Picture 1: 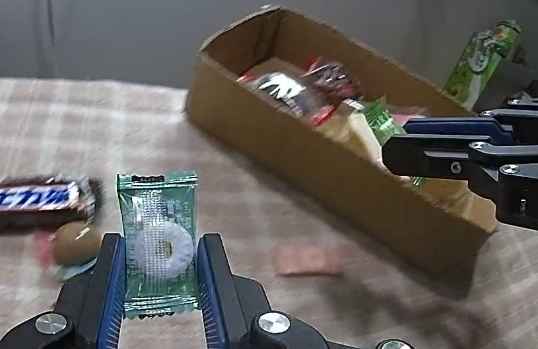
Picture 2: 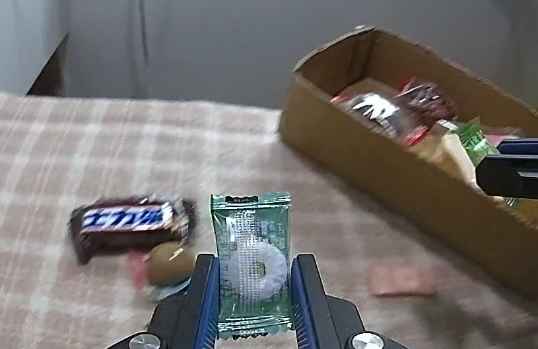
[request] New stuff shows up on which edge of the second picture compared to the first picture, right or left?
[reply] Left
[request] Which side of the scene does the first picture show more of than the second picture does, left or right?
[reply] Right
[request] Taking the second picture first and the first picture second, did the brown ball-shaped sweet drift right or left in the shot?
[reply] Left
